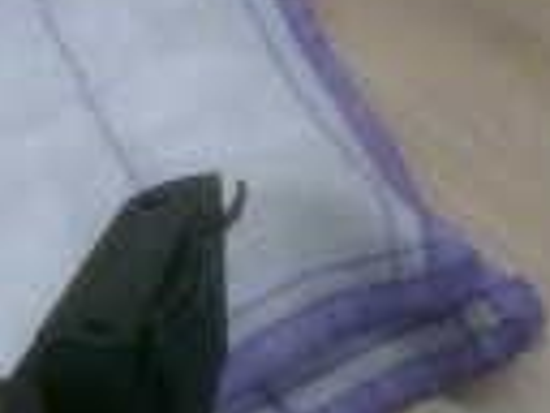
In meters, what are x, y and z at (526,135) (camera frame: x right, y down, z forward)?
(0.045, -0.013, 0.164)

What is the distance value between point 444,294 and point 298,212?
2.8 centimetres

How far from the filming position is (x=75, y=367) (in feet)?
0.231

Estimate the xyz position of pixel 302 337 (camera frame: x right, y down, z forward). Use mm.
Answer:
(5, 20, 144)

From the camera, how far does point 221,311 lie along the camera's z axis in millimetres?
90

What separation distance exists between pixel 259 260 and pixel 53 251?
36 millimetres

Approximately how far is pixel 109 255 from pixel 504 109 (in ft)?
0.333

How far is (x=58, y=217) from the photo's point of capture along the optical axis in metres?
0.164

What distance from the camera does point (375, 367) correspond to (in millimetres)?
148

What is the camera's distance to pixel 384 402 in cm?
14.6

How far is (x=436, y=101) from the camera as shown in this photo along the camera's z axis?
0.168 meters

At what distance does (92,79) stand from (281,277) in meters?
0.056

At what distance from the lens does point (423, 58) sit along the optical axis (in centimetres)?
17.2

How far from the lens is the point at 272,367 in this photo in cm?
14.3

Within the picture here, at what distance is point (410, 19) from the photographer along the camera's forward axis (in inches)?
6.92

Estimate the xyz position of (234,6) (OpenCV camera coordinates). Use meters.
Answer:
(-0.008, -0.038, 0.179)
